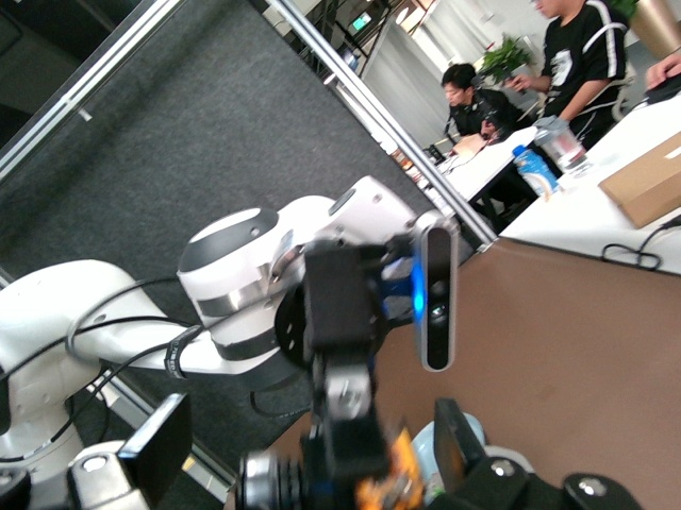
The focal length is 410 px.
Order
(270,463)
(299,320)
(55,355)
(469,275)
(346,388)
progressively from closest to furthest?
(346,388) < (270,463) < (299,320) < (55,355) < (469,275)

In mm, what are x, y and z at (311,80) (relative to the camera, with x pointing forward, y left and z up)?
(1298, 101, 560)

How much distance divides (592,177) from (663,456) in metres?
0.863

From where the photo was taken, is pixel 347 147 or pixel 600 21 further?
pixel 600 21

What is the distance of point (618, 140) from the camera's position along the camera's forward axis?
120.4 cm

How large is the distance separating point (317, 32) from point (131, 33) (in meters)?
0.522

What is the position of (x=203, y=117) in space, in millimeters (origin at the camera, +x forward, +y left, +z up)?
(1300, 442, 444)

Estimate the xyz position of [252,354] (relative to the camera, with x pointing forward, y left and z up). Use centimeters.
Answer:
(36.7, 8.1, -8.7)

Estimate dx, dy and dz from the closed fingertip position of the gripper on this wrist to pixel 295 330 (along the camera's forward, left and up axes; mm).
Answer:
(167, 28, 0)

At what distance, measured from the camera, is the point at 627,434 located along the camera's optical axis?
53.5cm

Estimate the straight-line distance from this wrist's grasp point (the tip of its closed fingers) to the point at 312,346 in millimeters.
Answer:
71

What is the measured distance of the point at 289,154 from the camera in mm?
1327

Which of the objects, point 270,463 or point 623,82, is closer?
point 270,463

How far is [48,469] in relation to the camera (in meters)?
0.609

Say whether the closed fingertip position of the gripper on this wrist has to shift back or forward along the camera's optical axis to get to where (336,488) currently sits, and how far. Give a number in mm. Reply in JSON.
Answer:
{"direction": "forward", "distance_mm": 41}

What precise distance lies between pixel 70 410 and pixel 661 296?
951 millimetres

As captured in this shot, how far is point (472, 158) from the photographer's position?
2.514 metres

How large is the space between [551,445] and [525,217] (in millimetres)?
820

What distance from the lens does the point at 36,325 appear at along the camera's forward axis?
0.492 metres

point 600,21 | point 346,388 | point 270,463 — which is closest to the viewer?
point 346,388

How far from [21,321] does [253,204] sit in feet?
2.946

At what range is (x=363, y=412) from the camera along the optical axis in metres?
0.218

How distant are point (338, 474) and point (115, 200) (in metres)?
1.370

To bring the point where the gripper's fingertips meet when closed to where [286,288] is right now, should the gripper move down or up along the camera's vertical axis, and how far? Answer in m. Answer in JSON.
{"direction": "up", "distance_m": 0.034}

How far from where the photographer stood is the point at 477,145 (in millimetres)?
2605

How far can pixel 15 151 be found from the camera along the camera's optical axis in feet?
3.805

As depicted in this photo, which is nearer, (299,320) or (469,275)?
(299,320)
